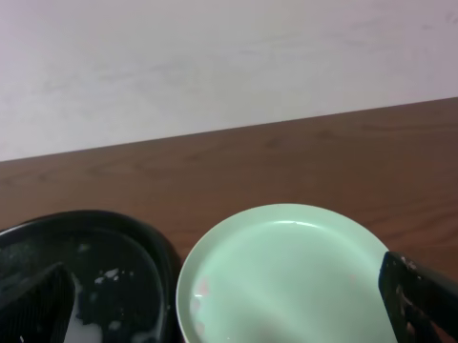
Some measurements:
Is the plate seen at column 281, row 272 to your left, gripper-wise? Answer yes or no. no
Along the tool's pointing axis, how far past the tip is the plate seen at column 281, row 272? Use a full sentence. The forward offset of the plate seen at column 281, row 272 from the gripper's fingertips along the gripper's pointing direction is 15.3 cm.
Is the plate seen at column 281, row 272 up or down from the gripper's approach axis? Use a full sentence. In the gripper's own frame, the vertical direction toward the plate seen at column 281, row 272 is down.
